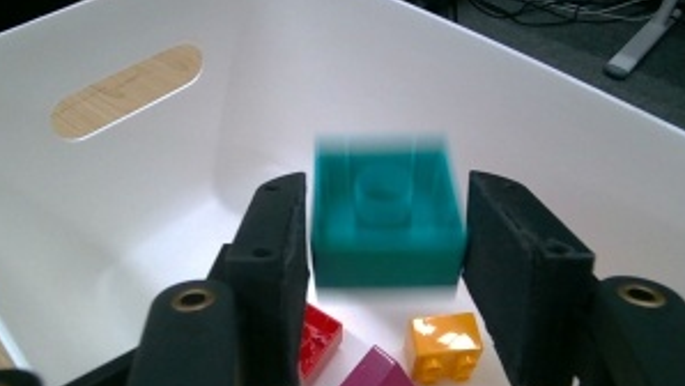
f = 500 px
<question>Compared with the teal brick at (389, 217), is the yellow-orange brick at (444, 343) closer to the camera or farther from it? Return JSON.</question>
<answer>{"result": "farther"}</answer>
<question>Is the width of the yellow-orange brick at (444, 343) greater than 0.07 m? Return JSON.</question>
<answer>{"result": false}</answer>
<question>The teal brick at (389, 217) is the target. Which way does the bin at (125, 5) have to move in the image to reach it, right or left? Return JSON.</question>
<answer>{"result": "right"}</answer>
